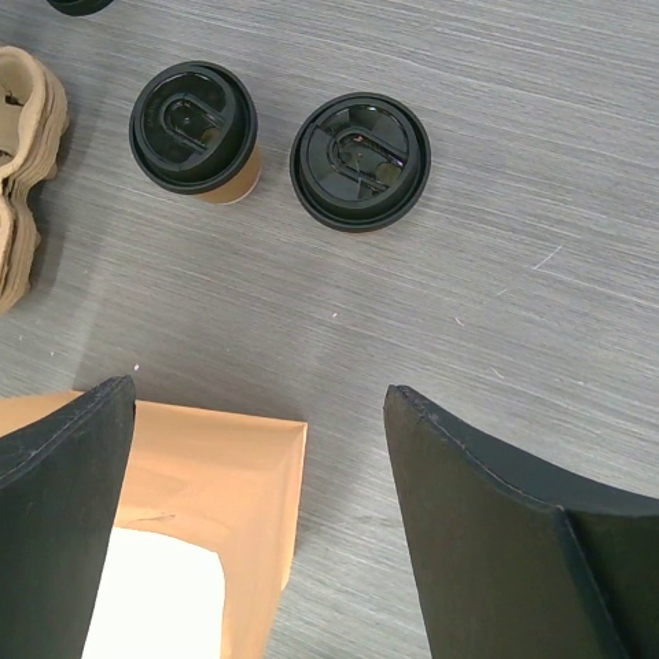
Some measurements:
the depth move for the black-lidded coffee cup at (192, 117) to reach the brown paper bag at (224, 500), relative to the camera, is closer
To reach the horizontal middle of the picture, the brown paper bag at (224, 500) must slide right.
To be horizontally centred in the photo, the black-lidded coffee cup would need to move right.
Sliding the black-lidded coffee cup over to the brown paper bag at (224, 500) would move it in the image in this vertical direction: down.
